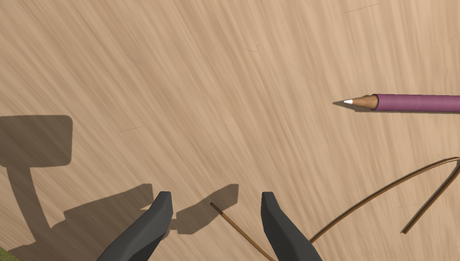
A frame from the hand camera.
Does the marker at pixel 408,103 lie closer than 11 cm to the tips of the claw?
no
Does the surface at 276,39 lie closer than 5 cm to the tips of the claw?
no
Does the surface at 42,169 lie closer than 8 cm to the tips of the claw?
no
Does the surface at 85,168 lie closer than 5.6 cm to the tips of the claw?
no
